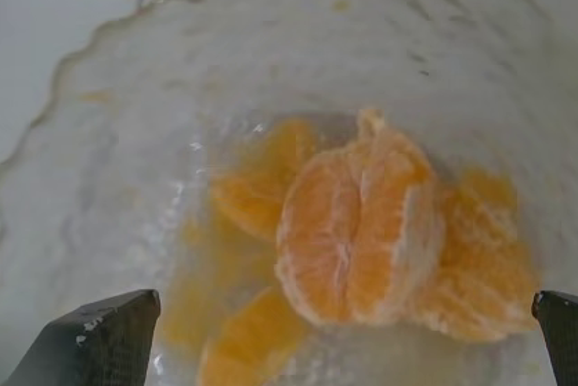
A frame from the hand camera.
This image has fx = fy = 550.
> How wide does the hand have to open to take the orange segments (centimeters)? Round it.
5
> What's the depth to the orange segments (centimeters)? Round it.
15
